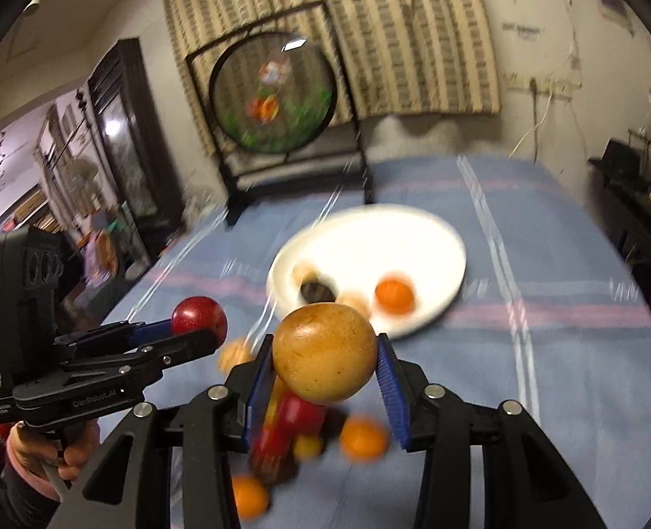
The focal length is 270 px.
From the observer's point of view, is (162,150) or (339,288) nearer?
(339,288)

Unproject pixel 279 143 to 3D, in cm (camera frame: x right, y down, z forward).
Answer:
(-10.3, -27.1, 55.3)

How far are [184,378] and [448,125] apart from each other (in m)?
1.20

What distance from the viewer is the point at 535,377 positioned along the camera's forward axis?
0.572 feet

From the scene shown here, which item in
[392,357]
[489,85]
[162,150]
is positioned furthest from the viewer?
[162,150]

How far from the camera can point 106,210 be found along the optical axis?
1.52 metres

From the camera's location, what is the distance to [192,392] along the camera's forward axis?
0.26 metres

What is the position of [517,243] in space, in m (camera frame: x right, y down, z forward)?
(0.272, -0.032, 0.311)

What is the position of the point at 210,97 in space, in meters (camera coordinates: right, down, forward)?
(-0.269, -0.392, 0.498)

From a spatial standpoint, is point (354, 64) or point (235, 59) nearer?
point (235, 59)

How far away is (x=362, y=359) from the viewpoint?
0.325 ft

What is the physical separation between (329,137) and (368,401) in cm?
116.4

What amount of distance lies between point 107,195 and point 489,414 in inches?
95.75

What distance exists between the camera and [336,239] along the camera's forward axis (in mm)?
426

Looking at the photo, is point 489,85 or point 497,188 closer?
point 497,188

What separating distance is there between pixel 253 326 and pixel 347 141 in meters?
1.04

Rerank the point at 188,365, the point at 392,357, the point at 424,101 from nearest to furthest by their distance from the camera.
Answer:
the point at 392,357 → the point at 188,365 → the point at 424,101

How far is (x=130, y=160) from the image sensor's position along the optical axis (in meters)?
1.31

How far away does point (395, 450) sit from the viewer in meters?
0.17

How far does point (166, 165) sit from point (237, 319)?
5.107 ft

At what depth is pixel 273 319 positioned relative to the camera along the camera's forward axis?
0.34 metres

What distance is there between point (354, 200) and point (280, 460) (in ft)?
1.63

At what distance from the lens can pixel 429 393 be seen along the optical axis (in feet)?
0.24
